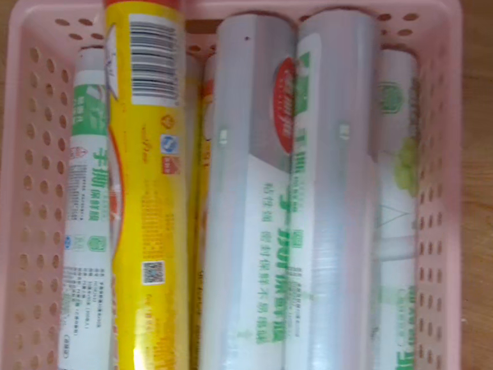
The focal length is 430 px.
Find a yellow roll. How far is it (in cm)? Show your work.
Location: (147, 235)
Edge pixels: (115, 283), (189, 281)
Size in the image = √((189 − 115)² + (283 − 281)²) = 74 px
Real size ≈ 3.9 cm
Distance = focal length × real size ÷ size in the image = 430 × 3.9 ÷ 74 = 22.7 cm
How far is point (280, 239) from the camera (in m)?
0.241
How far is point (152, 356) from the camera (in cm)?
23.1
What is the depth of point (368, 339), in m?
0.234
